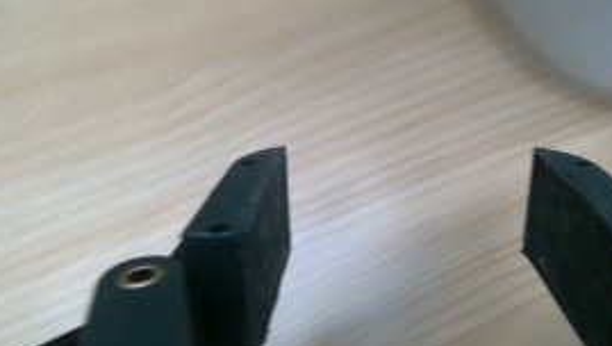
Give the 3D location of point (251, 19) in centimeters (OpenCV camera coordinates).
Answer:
(-2.7, -7.8, 25.3)

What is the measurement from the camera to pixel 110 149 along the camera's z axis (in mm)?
213

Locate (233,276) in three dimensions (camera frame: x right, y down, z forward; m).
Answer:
(-0.011, 0.016, 0.079)

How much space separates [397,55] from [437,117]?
0.04 metres

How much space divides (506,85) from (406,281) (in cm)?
11.5

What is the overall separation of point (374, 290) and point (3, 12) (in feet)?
0.71

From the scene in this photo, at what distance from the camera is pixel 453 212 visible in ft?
0.67

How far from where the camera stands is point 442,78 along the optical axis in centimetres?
23.7

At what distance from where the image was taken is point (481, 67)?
241 mm

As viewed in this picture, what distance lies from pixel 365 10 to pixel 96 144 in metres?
0.15

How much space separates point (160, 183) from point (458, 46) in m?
0.16

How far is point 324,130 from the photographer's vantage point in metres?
0.22

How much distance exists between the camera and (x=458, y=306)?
7.19 inches

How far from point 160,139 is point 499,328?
6.11 inches

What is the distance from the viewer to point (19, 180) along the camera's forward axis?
0.20 meters

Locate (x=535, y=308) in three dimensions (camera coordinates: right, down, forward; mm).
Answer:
(88, 52, 182)

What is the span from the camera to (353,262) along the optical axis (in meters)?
0.19

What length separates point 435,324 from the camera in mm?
179
